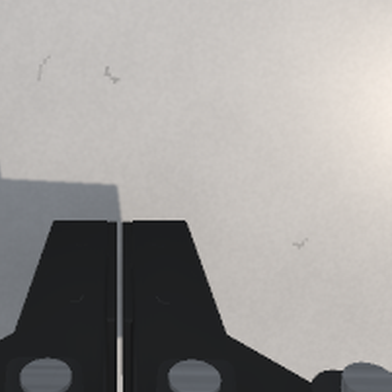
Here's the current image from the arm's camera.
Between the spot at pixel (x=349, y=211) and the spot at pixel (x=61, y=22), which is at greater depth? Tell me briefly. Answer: Probably the spot at pixel (x=349, y=211).
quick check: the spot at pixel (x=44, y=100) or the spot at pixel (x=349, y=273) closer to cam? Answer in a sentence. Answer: The spot at pixel (x=44, y=100) is nearer the lens.
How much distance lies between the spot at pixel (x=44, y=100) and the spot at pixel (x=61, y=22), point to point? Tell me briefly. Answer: About 1.1 centimetres.
